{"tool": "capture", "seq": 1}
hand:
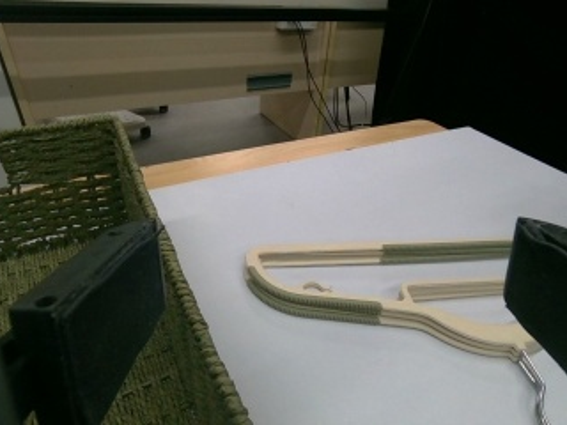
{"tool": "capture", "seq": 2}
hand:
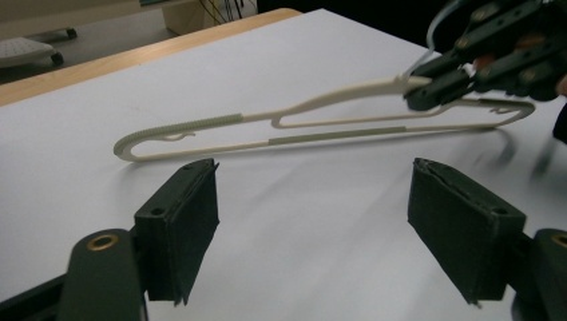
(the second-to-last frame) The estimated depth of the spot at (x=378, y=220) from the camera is 447 millimeters.
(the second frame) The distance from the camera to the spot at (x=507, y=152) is 311 millimeters.
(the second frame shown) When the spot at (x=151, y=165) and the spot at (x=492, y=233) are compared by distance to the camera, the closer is the spot at (x=492, y=233).
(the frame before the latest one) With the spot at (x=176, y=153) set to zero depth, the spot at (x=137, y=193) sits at -1563 millimeters.
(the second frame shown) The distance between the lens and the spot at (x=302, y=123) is 324 millimeters.
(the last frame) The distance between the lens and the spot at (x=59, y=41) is 1726 millimeters.
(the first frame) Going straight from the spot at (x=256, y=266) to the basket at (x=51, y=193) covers 190 millimeters.
